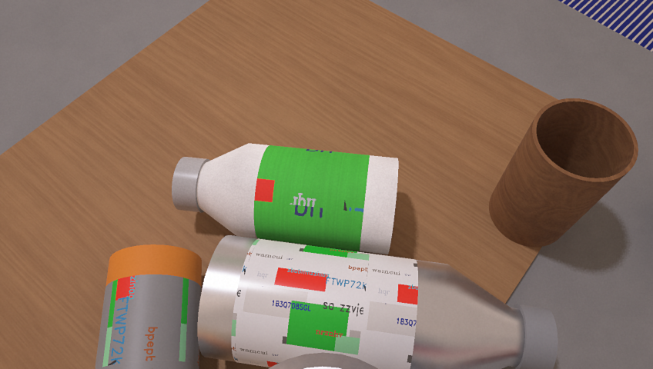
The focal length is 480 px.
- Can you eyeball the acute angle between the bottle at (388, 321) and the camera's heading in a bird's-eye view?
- 79°
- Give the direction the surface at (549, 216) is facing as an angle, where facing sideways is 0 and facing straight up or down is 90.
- 1°
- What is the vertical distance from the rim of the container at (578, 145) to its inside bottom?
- 2.7 inches
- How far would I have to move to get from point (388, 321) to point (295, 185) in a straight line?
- 3.1 inches
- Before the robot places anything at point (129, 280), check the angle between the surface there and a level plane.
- 10°
